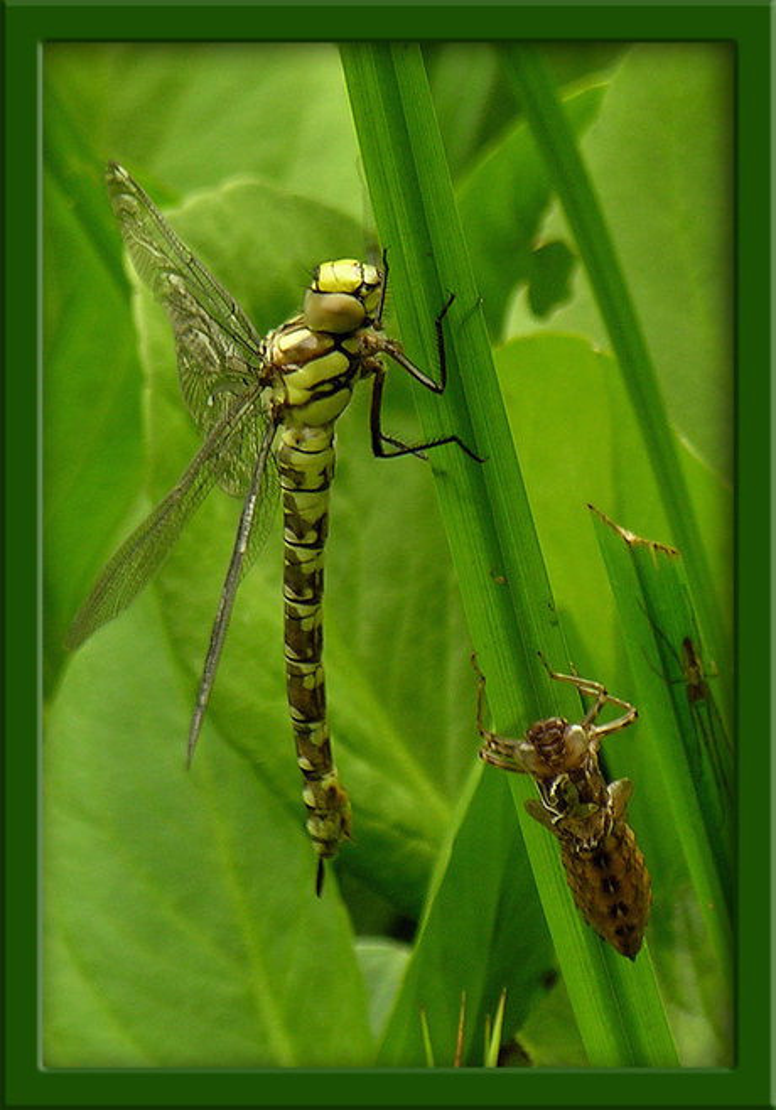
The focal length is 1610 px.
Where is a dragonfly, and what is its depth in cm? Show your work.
Position in the image: (262, 461)
Opposite edges: (115, 162), (317, 891)
Size in pixels = √((317 − 115)² + (891 − 162)²) = 756 px
Actual size ≈ 8.1 cm
Depth = focal length × actual size / size in pixels = 1610 × 8.1 / 756 = 17.2 cm
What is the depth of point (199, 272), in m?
0.177
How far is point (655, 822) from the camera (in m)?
0.165
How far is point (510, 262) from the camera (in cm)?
18.3
